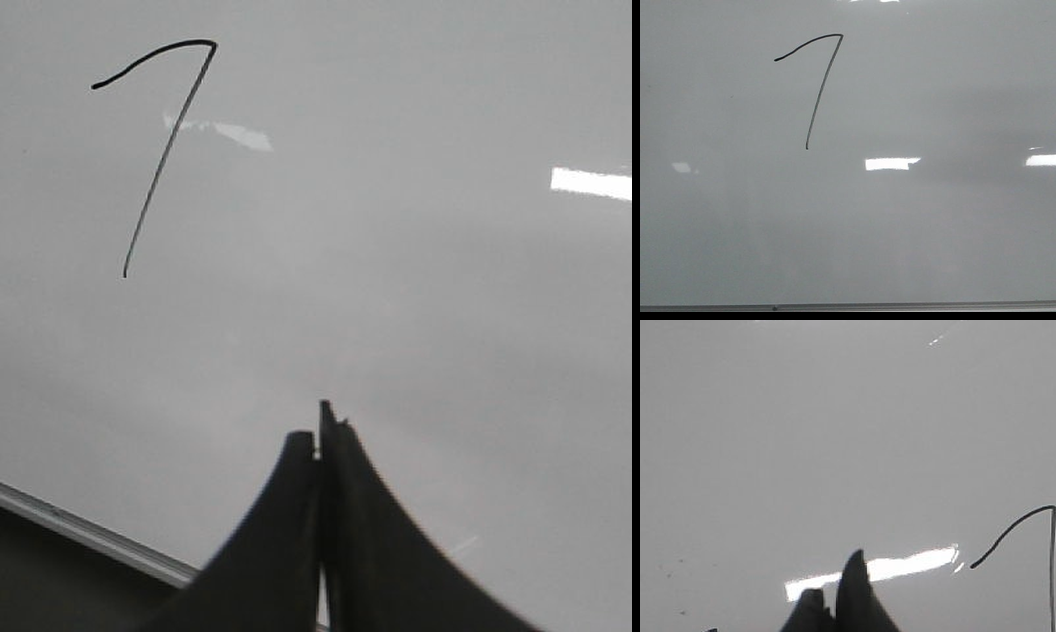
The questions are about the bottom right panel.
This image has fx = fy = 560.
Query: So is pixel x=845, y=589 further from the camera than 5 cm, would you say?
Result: yes
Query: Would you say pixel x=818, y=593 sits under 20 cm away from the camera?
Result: yes
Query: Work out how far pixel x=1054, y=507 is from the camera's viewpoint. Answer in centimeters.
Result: The depth is 49.0 cm.
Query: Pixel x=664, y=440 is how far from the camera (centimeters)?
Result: Roughly 44.8 cm from the viewpoint.
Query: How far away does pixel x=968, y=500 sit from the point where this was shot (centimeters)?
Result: It's 48.1 cm away.
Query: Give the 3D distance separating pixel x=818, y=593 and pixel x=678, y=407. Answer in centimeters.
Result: 36.8 cm
